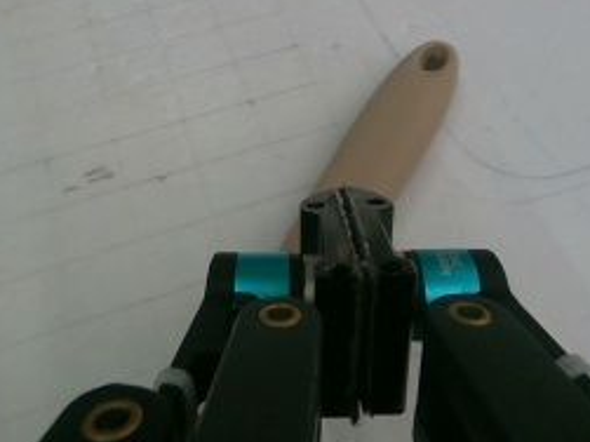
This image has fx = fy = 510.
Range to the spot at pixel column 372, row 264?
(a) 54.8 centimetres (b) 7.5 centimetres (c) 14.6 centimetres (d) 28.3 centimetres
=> (b) 7.5 centimetres
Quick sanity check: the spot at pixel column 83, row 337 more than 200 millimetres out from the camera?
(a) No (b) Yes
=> (a) No
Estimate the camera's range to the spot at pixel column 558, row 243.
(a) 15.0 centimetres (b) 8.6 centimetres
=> (a) 15.0 centimetres
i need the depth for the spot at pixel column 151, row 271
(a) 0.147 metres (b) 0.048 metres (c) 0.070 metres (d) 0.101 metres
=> (a) 0.147 metres
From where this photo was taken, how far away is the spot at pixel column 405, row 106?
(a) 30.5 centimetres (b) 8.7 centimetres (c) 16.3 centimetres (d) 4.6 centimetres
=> (c) 16.3 centimetres
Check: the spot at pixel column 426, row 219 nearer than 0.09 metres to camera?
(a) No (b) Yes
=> (a) No
